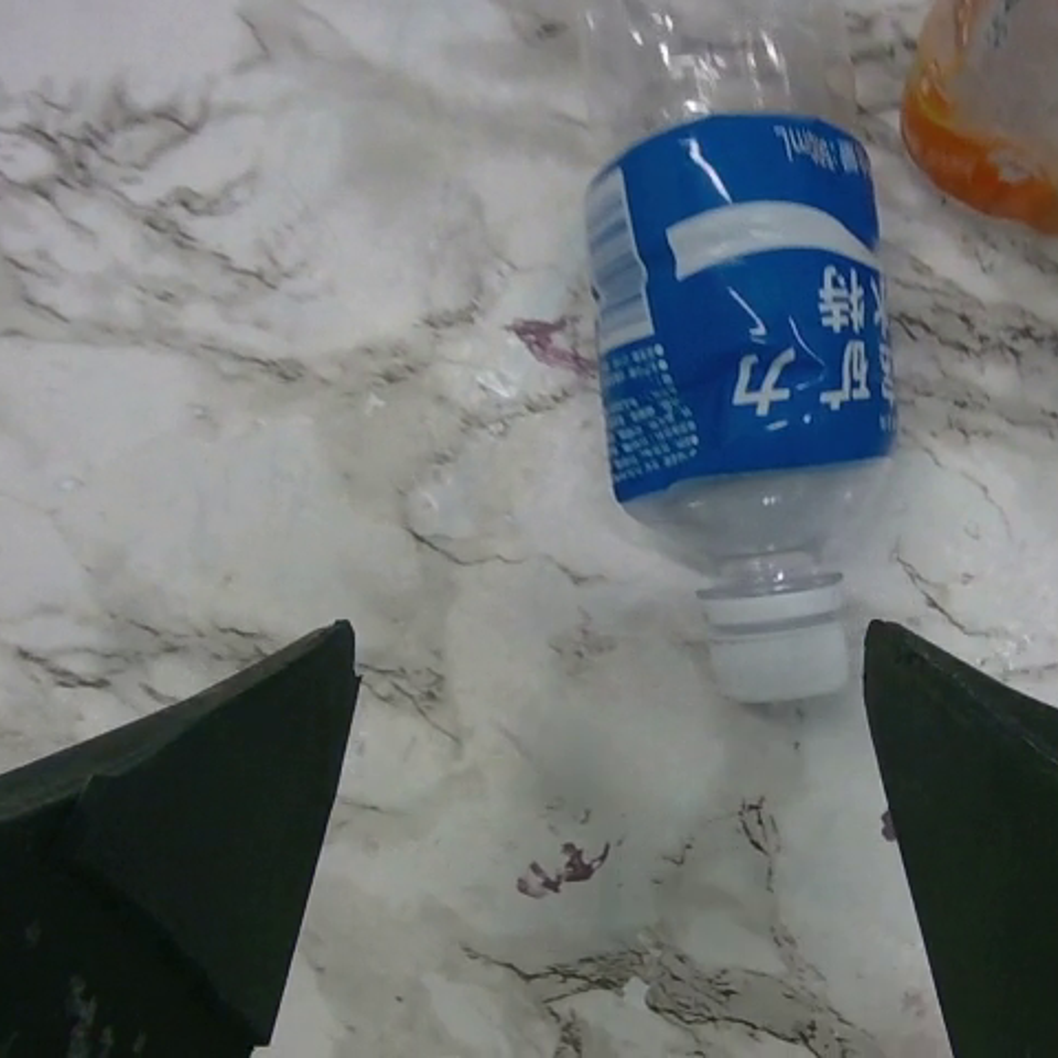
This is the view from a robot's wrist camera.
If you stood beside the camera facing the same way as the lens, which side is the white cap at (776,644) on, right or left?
right

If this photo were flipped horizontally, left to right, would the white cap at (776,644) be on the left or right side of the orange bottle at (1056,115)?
right

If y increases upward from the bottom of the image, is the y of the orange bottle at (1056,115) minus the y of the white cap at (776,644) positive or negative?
positive

